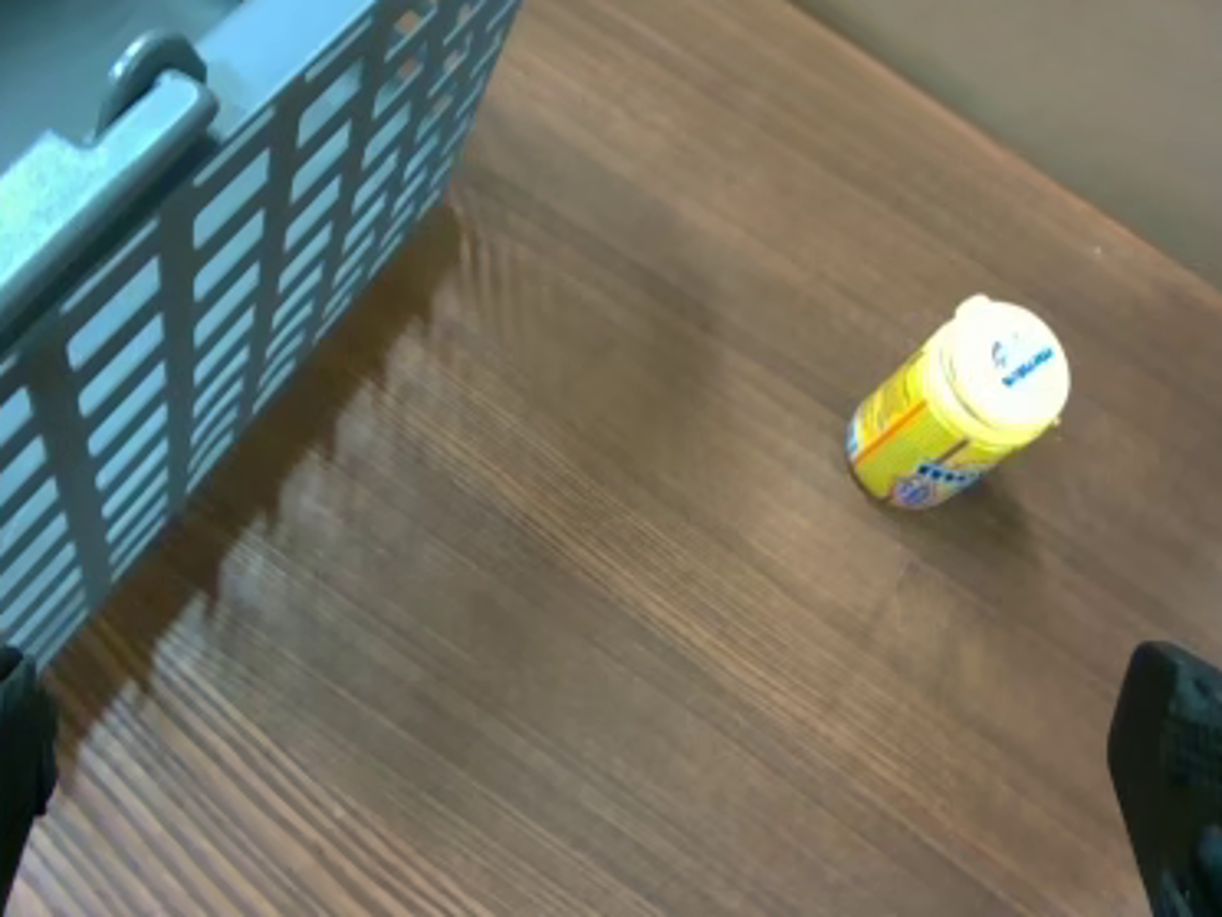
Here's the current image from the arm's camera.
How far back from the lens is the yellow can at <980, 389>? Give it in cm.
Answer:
Roughly 40.7 centimetres
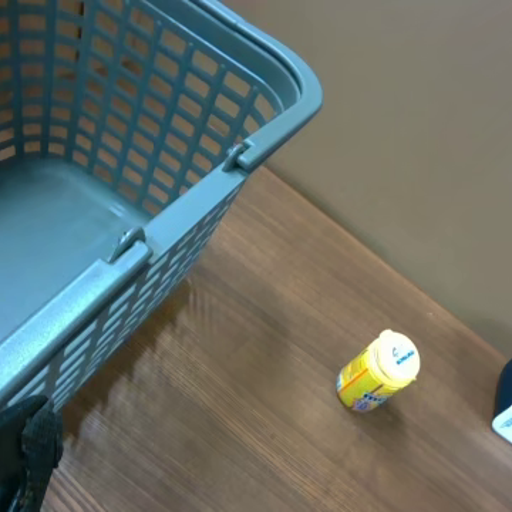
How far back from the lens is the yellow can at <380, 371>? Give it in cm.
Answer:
Roughly 47.2 centimetres
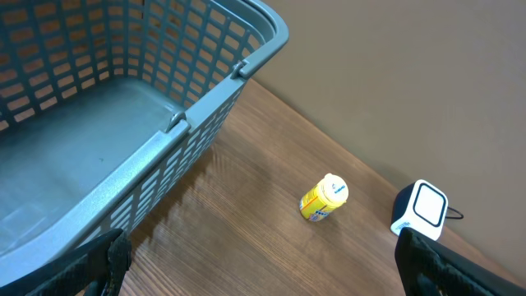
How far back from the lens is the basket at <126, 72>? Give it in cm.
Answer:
Roughly 51.6 centimetres
